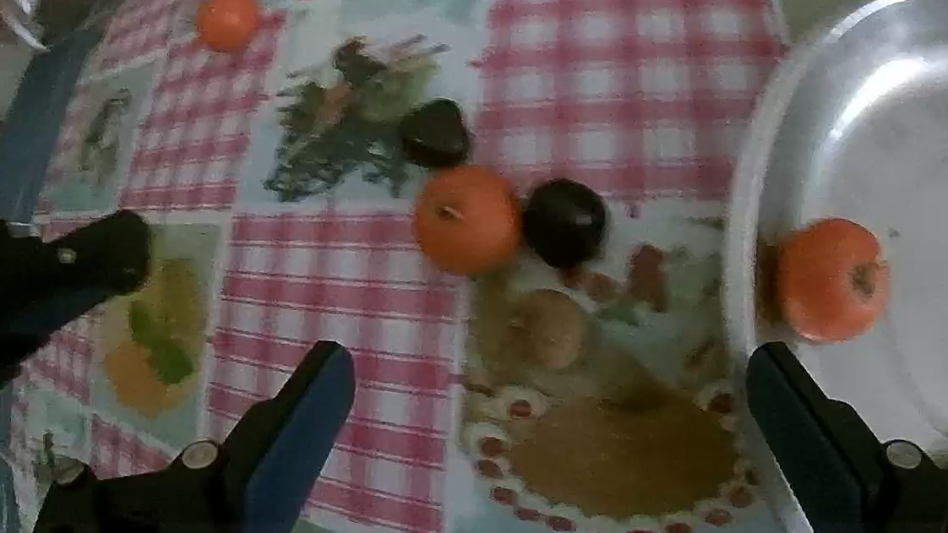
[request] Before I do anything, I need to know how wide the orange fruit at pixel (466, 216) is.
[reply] 34 mm
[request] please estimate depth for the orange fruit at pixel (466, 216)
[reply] 155 mm
